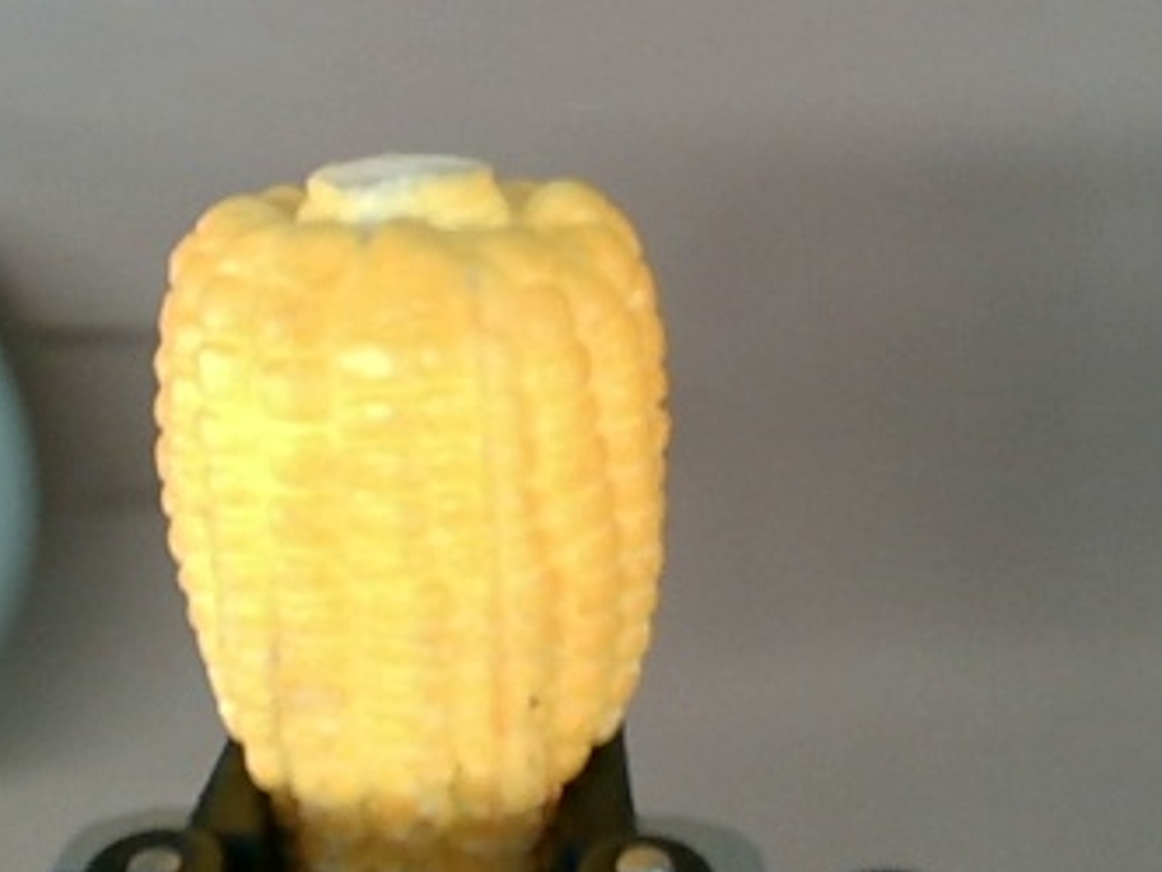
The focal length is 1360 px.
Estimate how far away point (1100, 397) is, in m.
0.49
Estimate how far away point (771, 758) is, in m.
0.53
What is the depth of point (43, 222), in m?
0.50
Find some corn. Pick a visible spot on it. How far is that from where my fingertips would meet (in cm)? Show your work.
Where the fingertips would meet: pixel (441, 765), depth ≈ 16.4 cm
Corn: pixel (407, 355), depth ≈ 11.6 cm
Forward = object depth − fingertip depth = 11.6 − 16.4 = -4.8 cm
Right of the fingertips ≈ 0.0 cm
Down from the fingertips ≈ -5.3 cm
Distance = √(forward² + right² + down²) = √((-4.8)² + 0.0² + (-5.3)²) = 7.2 cm
